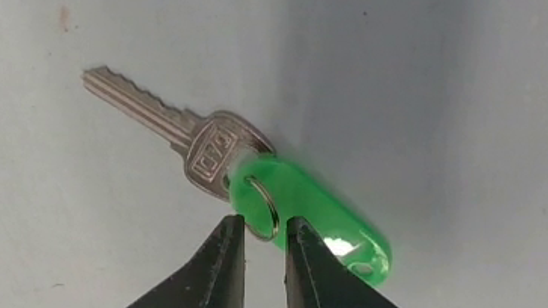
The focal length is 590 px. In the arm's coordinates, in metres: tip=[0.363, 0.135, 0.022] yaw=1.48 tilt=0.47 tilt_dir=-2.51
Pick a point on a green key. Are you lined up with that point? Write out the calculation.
Green key: pixel (270, 189)
Where the gripper would land: (270, 215)
Error right in the picture ≈ 0.000 m
Error up in the picture ≈ 0.007 m
Picture right, in the arm's axes = (cos(yaw), sin(yaw)) = (cos(1.48), sin(1.48)) = (0.091, 0.996)
Picture up, in the arm's axes = (-sin(yaw), cos(yaw)) = (-0.996, 0.091)
Move = error right × picture right + error up × picture up = 0.000 × (0.091, 0.996) + 0.007 × (-0.996, 0.091) = (-0.007, 0.001) m
New position = tip + move = (0.363, 0.135) + (-0.007, 0.001) = (0.356, 0.136) m
Length of the move = √((-0.007)² + 0.001²) = 0.007 m
Lined up (within 0.02 m)? 0.007 < 0.02, so yes
